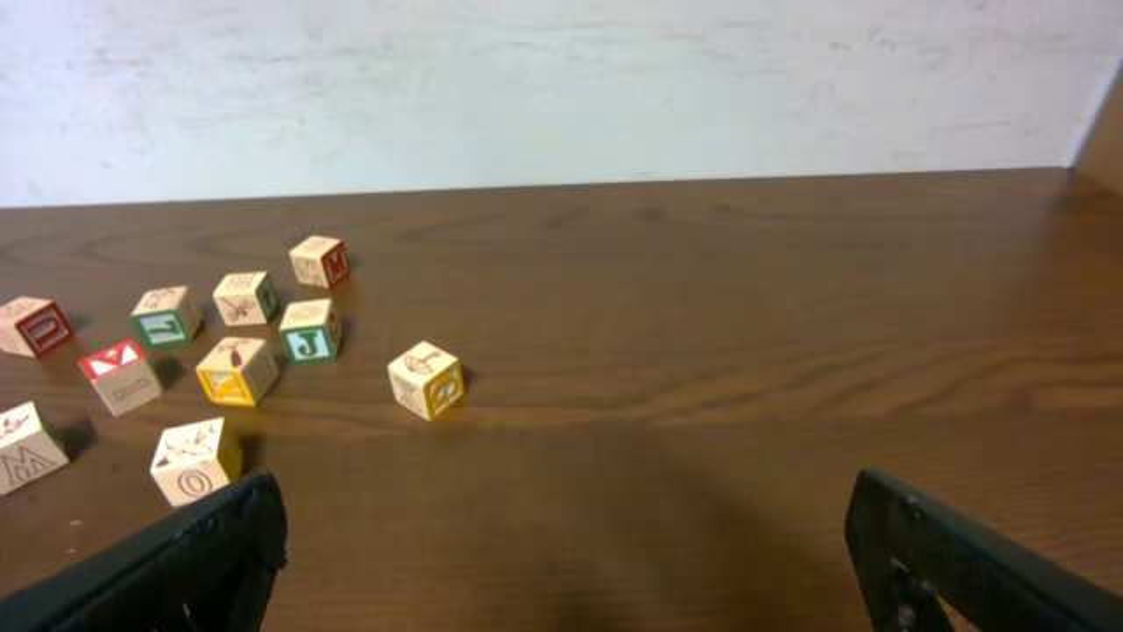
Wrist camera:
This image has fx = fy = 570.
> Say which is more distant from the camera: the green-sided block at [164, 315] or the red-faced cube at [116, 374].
The green-sided block is more distant.
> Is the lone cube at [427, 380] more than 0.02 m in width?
Yes
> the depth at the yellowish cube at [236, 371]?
33.6 cm.
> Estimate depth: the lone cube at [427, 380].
32.2 cm.
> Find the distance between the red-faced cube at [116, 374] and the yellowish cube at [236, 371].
About 7.4 cm apart.
